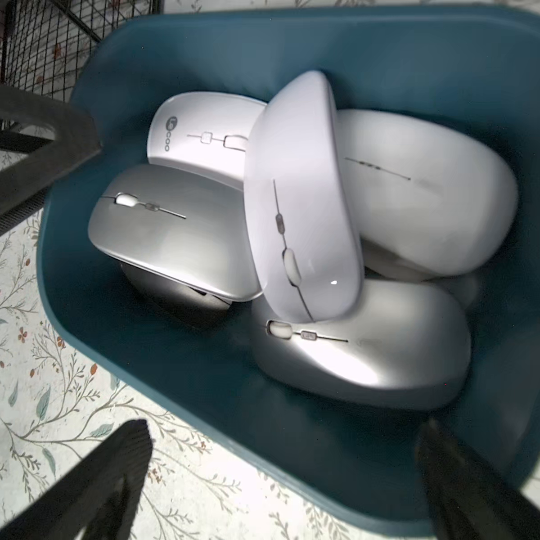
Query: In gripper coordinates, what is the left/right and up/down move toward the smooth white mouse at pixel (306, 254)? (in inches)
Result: right by 0.3 in; up by 1.3 in
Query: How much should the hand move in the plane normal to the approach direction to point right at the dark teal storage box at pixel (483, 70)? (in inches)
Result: right by 2.8 in; up by 3.8 in
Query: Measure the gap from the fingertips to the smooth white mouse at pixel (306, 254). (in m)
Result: 0.065 m
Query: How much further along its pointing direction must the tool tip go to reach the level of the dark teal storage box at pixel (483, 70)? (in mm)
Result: 65 mm
